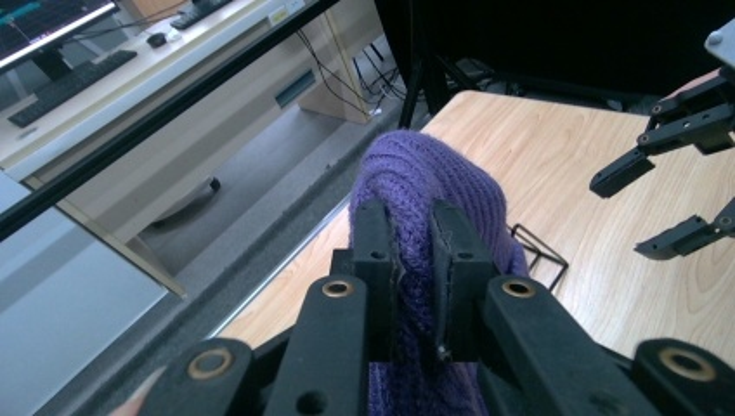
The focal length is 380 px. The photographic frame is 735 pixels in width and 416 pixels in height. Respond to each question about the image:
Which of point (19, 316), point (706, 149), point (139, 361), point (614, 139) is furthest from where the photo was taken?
point (139, 361)

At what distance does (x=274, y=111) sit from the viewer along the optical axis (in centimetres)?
152.8

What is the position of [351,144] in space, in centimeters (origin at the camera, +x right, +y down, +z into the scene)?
(-8.0, -30.2, 179.1)

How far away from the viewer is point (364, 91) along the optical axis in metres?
2.09

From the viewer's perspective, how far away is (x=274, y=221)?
159.6 centimetres

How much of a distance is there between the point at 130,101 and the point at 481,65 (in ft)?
4.58

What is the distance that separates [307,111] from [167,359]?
1.42m

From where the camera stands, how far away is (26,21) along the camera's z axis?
4.082 ft

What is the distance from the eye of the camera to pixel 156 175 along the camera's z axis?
4.240 feet

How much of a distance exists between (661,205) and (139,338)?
160.9 centimetres

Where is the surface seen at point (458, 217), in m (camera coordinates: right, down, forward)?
(0.023, 0.002, 0.094)

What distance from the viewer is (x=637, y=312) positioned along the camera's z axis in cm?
39.0

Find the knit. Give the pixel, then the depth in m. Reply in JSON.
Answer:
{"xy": [434, 184], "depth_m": 0.116}

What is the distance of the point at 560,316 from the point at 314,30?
1676 millimetres

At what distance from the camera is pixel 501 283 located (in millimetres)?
73

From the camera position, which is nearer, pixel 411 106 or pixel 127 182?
pixel 127 182

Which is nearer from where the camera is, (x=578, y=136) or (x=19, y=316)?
(x=578, y=136)

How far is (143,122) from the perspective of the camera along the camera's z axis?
0.92 meters
